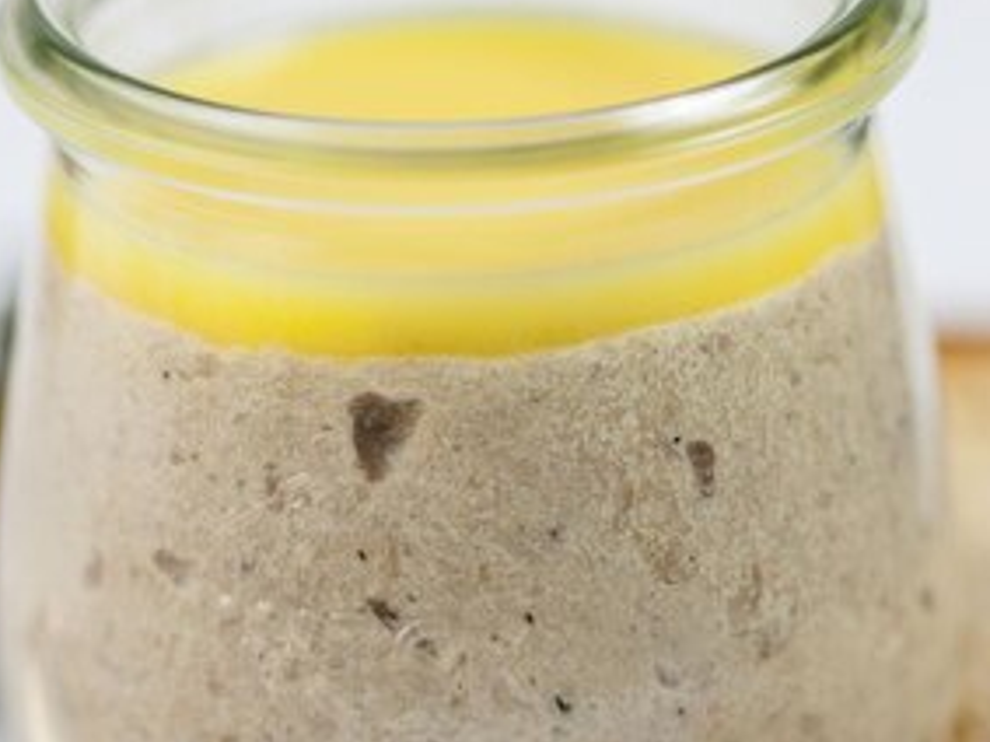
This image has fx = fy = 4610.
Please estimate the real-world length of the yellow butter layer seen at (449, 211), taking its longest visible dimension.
roughly 5.8 centimeters
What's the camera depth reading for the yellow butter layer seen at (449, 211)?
roughly 31.8 centimeters
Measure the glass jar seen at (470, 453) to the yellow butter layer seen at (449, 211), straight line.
roughly 1.7 centimeters
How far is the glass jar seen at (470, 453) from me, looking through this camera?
roughly 32.1 centimeters
